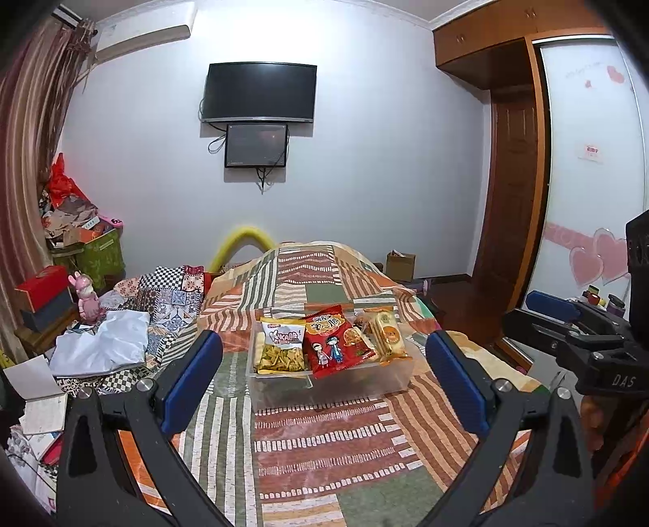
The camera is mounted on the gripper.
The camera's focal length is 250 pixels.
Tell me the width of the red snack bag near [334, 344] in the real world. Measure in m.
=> About 0.082 metres.
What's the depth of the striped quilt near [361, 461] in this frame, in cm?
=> The striped quilt near [361, 461] sits about 23.0 centimetres away.
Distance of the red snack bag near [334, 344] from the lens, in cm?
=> That's 33.2 centimetres.
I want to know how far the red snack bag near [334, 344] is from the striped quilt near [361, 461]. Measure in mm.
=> Roughly 168 millimetres.
